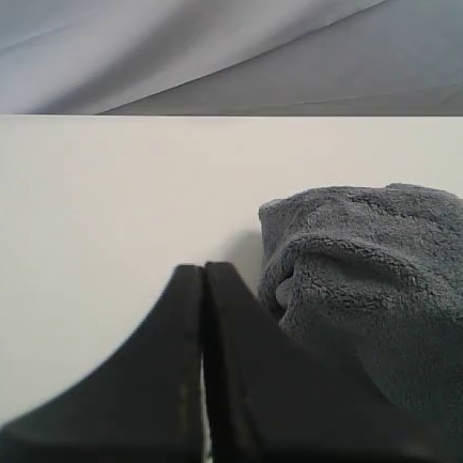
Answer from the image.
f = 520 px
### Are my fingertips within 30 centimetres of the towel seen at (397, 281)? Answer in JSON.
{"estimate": true}

